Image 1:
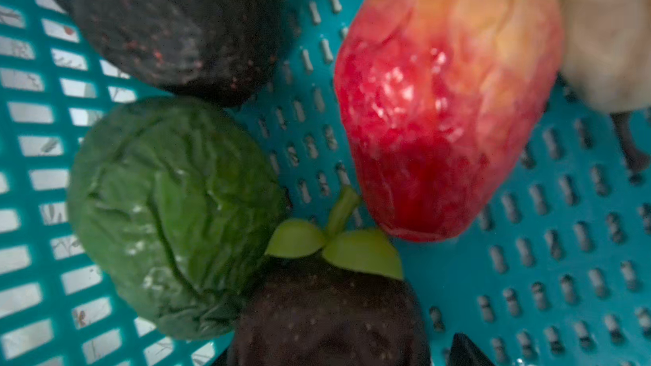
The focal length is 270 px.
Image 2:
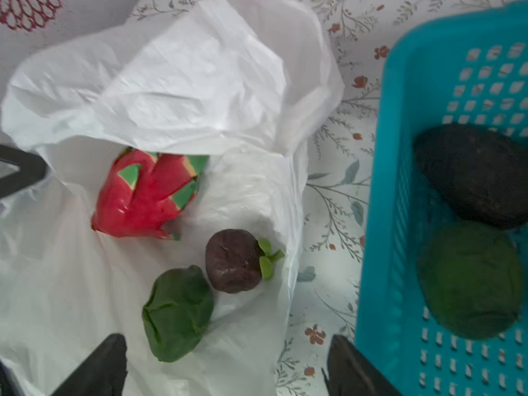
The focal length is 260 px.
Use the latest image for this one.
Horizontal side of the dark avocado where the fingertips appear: left
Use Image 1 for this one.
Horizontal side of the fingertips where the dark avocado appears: left
